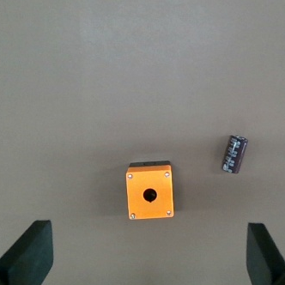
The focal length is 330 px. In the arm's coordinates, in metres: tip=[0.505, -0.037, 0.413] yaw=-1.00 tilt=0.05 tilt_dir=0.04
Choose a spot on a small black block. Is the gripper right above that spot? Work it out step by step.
Small black block: pixel (234, 152)
Where the gripper would land: (159, 128)
Error right in the picture ≈ 0.126 m
Error up in the picture ≈ -0.041 m
Picture right, in the arm's axes = (cos(yaw), sin(yaw)) = (cos(-1.00), sin(-1.00)) = (0.540, -0.841)
Picture up, in the arm's axes = (-sin(yaw), cos(yaw)) = (0.841, 0.540)
Move = error right * picture right + error up * picture up = 0.126 * (0.540, -0.841) + (-0.041) * (0.841, 0.540) = (0.034, -0.128) m
New position = tip + move = (0.505, -0.037) + (0.034, -0.128) = (0.539, -0.165) m
Length of the move = sqrt(0.034^2 + (-0.128)^2) = 0.132 m
Lined up (within 0.02 m)? 0.132 >= 0.02, so no
